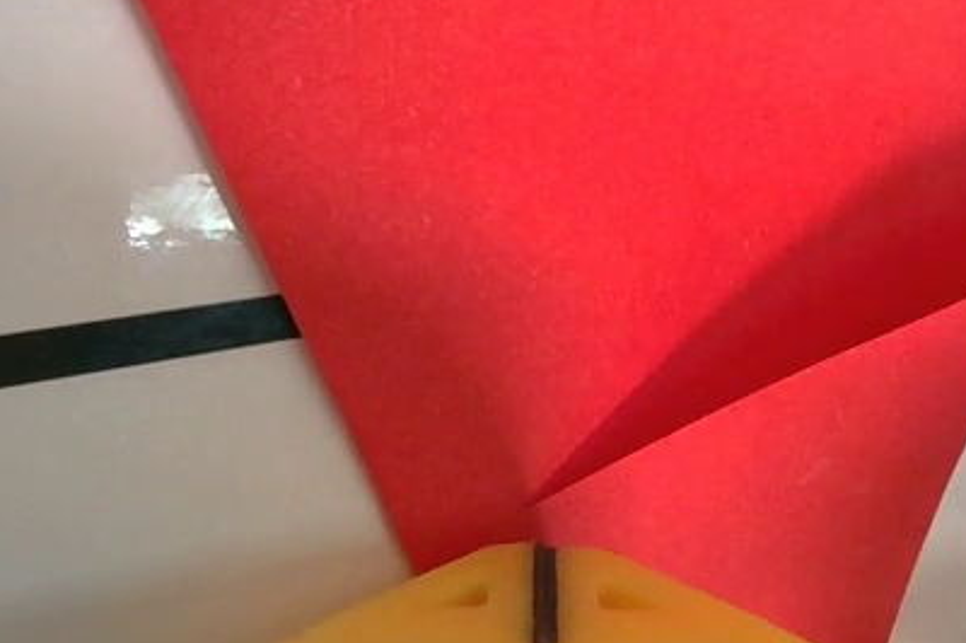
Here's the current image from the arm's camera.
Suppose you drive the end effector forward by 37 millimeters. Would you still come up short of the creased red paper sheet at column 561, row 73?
No.

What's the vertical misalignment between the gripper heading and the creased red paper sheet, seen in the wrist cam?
Up: 46 millimeters.

